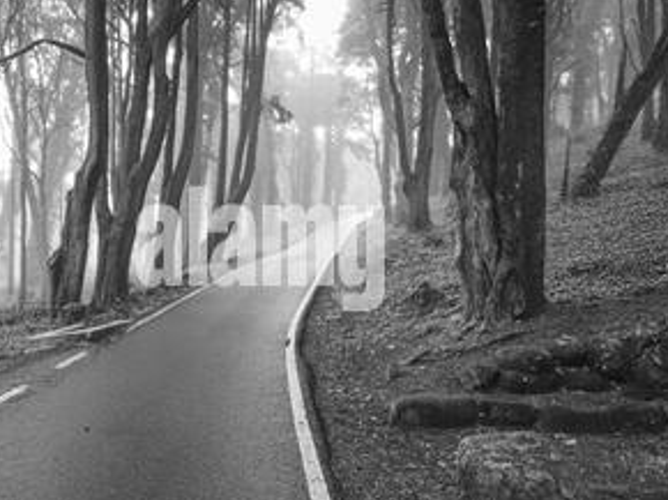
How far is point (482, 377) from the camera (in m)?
7.56
